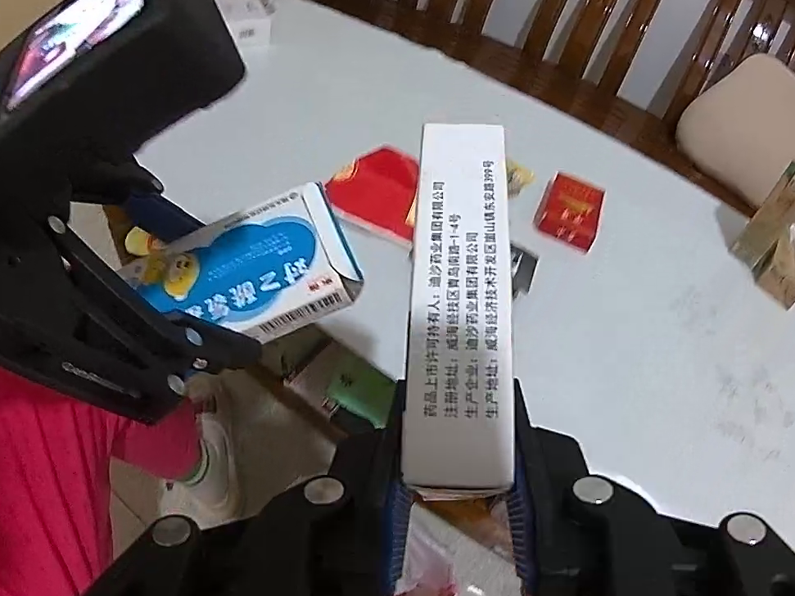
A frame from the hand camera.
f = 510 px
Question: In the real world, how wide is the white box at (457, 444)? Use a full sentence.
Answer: From the image, the width of the white box at (457, 444) is estimated at 0.019 m.

